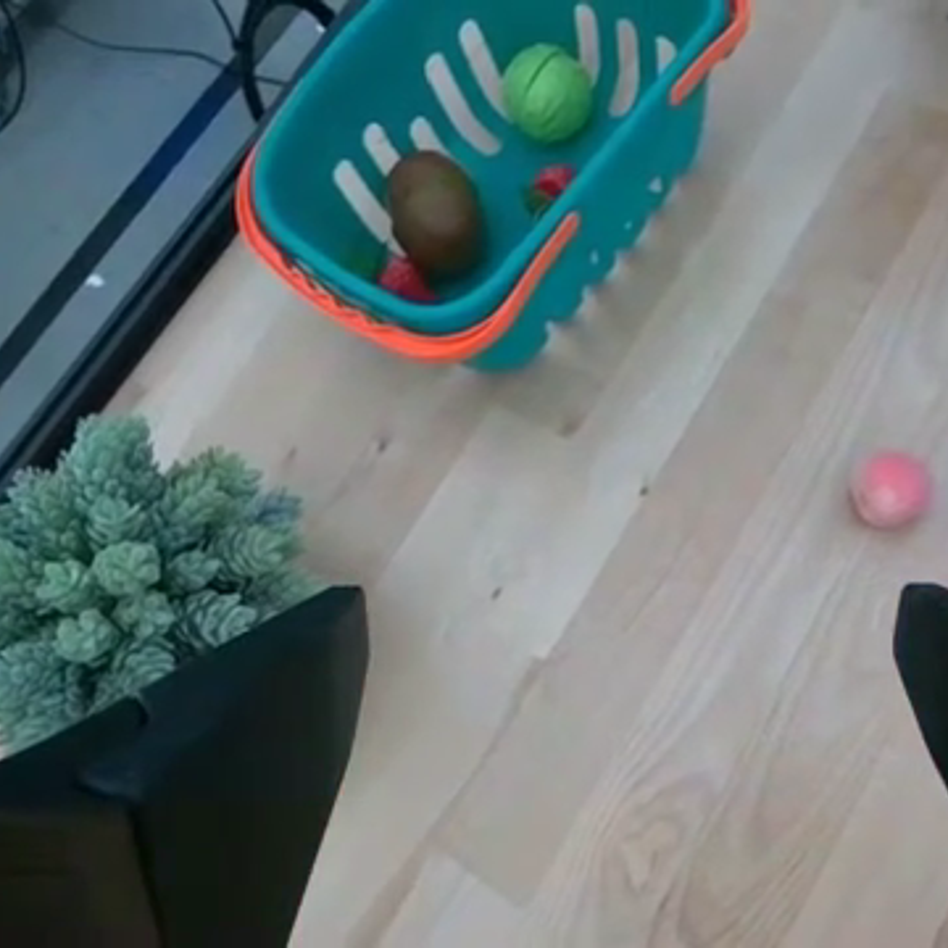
How should the jaws travel relative to themselves to get to the green ball near (546, 80) (cm)? Round it. Answer: left by 2 cm, up by 10 cm, forward by 40 cm
How should the jaws travel relative to themselves to get to the teal-blue orange-rimmed plastic tub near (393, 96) (cm)? Round it. Answer: left by 10 cm, up by 9 cm, forward by 38 cm
How far forward until the jaws are level with the pink-red ball near (891, 475) (cm)? Round it. Answer: roughly 24 cm
Which way is the pink-red ball near (891, 475) from the fingertips, left or right, and how far (cm)? Round it. Answer: right by 13 cm
